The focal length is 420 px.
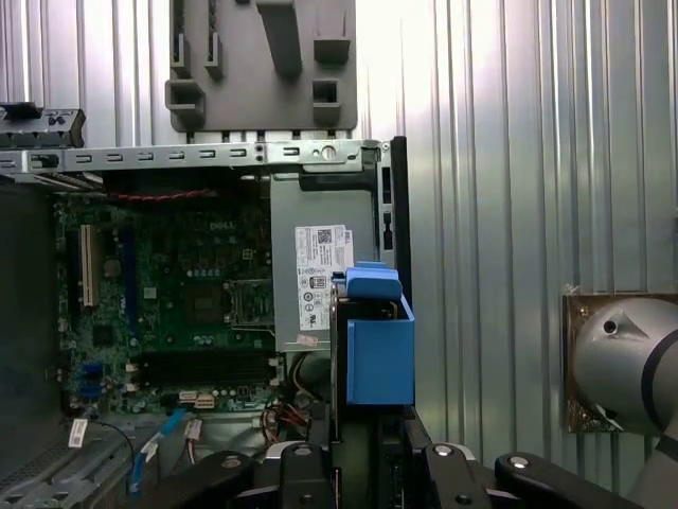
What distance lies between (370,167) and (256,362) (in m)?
0.252

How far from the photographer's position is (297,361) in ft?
1.440

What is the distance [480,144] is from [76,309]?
0.481 meters

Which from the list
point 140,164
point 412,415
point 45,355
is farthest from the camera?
point 45,355

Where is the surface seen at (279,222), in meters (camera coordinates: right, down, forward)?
(-0.045, -0.028, 0.314)

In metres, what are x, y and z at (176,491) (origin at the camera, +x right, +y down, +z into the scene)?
(-0.036, 0.051, 0.092)

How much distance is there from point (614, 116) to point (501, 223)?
0.607ft

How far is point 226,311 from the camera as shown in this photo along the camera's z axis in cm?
44.9

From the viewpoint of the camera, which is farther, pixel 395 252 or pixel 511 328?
pixel 511 328

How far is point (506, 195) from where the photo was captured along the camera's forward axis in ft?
1.574

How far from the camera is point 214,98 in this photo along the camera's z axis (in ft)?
1.516

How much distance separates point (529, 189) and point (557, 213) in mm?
44

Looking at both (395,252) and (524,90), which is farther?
(524,90)

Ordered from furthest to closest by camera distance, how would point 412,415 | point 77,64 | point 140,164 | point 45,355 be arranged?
point 77,64 > point 45,355 > point 140,164 > point 412,415

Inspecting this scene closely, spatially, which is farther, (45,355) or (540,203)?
(540,203)

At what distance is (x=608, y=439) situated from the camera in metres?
0.485

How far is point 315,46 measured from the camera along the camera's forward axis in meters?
0.438

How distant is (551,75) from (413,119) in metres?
0.170

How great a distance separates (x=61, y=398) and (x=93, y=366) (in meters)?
0.050

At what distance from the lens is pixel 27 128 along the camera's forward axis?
33.2 cm

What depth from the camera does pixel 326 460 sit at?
0.113 m

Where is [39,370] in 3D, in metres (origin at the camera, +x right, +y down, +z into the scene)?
(-0.303, 0.112, 0.419)

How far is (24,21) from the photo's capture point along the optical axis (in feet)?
1.521
